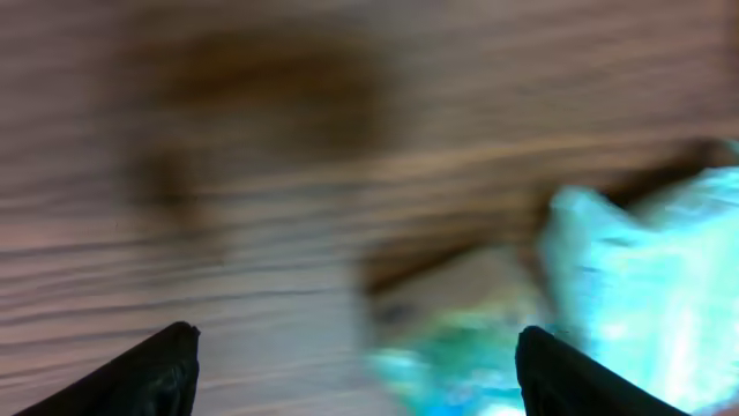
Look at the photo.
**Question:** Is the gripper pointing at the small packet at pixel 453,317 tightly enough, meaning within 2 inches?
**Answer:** Yes.

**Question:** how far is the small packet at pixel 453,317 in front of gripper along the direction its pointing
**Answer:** 0.9 inches.

